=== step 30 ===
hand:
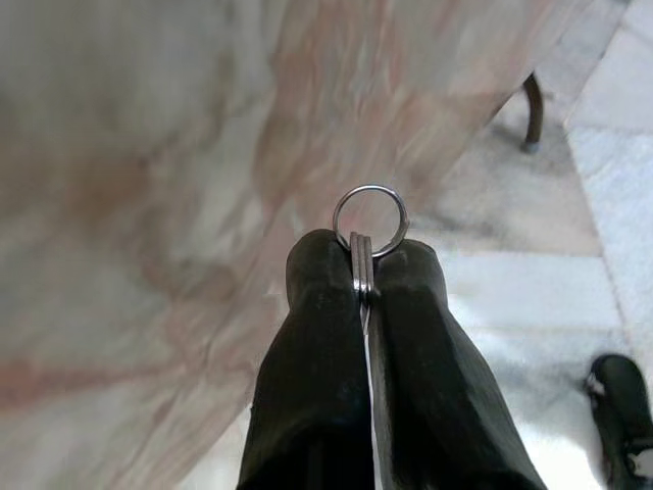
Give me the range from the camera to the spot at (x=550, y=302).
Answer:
0.646 meters.
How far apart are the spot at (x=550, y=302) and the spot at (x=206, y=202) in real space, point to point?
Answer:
0.649 meters.
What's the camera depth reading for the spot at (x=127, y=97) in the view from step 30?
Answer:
0.089 meters.
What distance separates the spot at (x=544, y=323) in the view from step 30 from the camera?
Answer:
0.639 meters.
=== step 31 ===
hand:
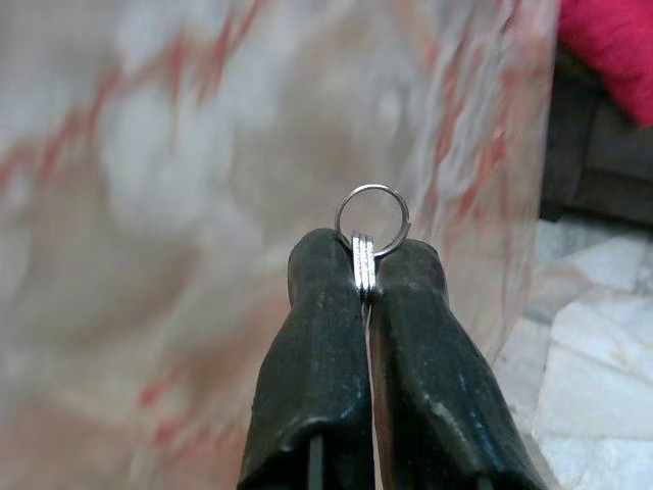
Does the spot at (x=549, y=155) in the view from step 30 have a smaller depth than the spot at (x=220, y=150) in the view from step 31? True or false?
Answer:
False.
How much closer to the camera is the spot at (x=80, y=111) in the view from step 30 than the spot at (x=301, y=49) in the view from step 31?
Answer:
0.121 meters.
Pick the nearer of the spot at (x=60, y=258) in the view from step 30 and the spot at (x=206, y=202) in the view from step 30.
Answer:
The spot at (x=60, y=258) in the view from step 30.
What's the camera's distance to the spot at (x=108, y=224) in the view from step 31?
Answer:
0.155 meters.
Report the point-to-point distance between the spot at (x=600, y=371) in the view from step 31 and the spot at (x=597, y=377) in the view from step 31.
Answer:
0.019 meters.
